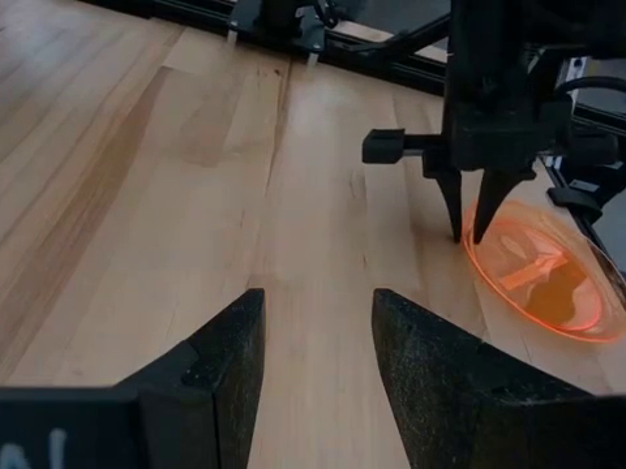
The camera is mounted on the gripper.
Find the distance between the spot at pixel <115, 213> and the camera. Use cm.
30.1 cm
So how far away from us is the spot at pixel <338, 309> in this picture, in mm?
301 mm
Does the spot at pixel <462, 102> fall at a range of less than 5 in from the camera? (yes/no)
no
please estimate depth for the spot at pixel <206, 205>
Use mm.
332 mm
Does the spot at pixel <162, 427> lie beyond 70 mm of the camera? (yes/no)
no
